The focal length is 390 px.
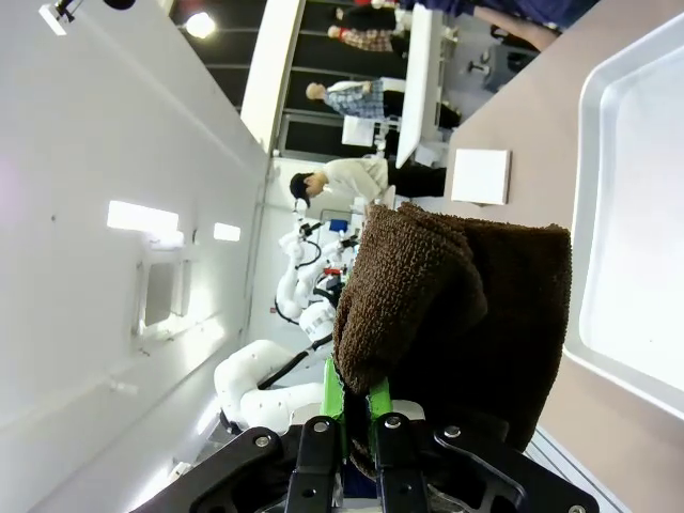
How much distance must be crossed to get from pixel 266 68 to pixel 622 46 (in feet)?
21.22

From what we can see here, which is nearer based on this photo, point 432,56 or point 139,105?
point 432,56

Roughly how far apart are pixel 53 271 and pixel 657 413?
2.36m

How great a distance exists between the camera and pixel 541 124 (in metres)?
0.58

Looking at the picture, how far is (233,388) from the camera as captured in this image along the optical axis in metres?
0.98

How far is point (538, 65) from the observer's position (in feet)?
1.92

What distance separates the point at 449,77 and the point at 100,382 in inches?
178.18

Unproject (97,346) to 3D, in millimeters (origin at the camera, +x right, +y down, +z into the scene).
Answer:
(-1617, 546, 2197)

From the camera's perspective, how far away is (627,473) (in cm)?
27.2

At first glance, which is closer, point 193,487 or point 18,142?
point 193,487

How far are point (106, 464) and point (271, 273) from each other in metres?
4.21

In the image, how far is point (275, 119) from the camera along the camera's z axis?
617.2 cm

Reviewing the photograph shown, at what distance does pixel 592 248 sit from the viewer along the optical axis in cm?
40.9

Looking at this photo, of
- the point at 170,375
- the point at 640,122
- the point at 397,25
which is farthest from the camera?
the point at 397,25

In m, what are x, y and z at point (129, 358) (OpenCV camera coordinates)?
(-1.625, 0.722, 2.631)

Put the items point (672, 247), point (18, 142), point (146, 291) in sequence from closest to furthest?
point (672, 247) → point (18, 142) → point (146, 291)

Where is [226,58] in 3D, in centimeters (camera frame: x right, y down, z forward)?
(-190.9, -337.9, 561.4)

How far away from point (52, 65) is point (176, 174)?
1.79 m

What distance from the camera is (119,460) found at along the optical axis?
2.39 m

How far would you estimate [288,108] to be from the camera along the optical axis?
6446 millimetres

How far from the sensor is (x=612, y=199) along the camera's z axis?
378 mm

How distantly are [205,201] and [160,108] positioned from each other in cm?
141.8

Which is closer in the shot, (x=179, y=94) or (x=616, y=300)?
(x=616, y=300)
